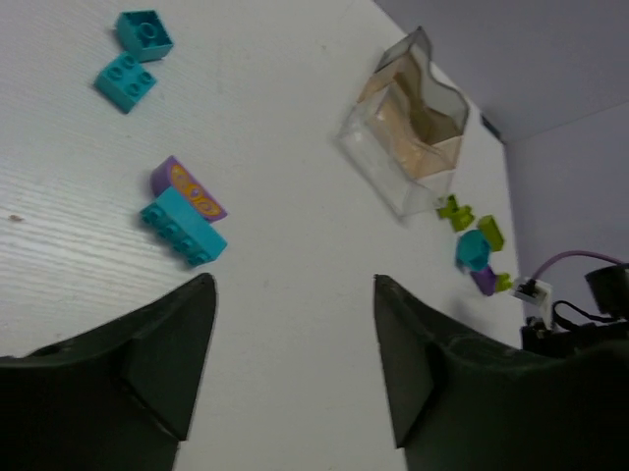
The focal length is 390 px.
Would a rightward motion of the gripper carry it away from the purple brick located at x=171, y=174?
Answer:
Yep.
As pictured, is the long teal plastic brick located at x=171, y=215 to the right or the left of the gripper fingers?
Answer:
Left.
